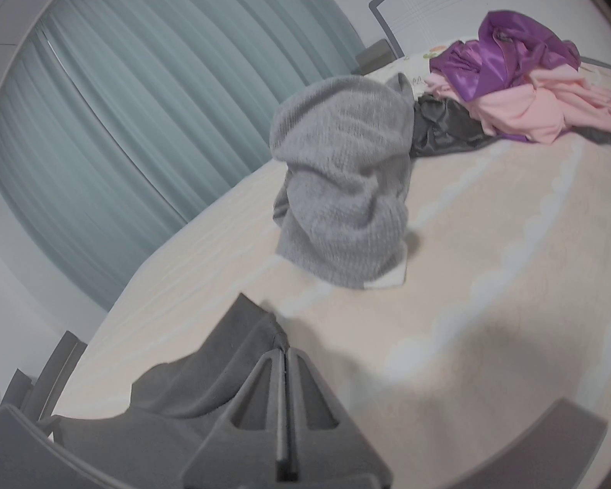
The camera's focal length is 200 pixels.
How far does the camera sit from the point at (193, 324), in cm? Its depth is about 20.2cm.
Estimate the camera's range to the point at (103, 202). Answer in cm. 104.5cm from the camera.
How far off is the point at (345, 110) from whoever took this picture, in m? Close to 0.165m.
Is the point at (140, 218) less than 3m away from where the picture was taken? yes
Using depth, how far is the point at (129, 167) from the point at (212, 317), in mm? Roughly 1495mm.
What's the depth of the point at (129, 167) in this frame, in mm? Roughly 1009mm.
